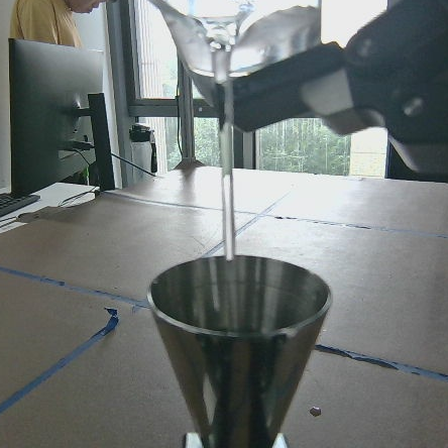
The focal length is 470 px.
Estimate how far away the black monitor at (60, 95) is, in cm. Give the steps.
True size: about 31.1 cm
Edges: (60, 46), (62, 180)
Apparent size = sqrt((62 - 60)^2 + (180 - 46)^2) = 134 px
Distance = focal length * true size / apparent size = 470 * 31.1 / 134 = 109.1 cm
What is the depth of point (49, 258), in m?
0.74
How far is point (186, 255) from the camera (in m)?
0.73
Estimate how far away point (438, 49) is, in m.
0.11
